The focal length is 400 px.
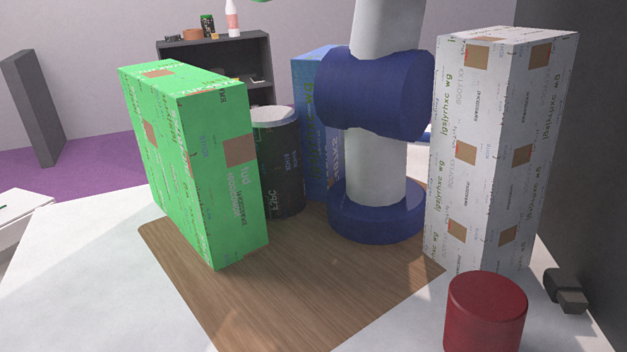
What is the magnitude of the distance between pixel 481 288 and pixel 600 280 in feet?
0.349

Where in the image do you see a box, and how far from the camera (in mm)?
[199, 156], 348 mm

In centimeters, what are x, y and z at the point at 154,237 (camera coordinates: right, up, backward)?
(-18.1, -7.0, -46.0)

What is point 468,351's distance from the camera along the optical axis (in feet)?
0.893

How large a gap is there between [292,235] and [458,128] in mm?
213

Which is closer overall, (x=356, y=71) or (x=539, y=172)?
(x=539, y=172)

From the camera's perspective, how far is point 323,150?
470 mm

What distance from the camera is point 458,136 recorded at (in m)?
0.320

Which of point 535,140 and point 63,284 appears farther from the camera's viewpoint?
point 63,284

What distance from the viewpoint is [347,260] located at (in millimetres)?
401

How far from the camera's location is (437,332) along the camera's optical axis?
315 millimetres

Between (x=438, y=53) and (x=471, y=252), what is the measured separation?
0.546 feet

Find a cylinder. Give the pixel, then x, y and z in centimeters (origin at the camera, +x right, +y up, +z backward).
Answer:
[484, 314], at (10.9, -8.9, -25.8)

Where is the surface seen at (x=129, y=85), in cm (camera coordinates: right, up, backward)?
(-19.7, 9.8, -43.5)

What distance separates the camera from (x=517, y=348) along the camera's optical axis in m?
0.271

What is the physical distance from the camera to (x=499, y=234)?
332 millimetres

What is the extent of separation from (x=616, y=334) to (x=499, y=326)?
0.350ft

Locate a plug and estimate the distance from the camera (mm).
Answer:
(565, 290), 325 mm

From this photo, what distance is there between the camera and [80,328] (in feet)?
1.130

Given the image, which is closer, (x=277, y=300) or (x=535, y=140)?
(x=535, y=140)
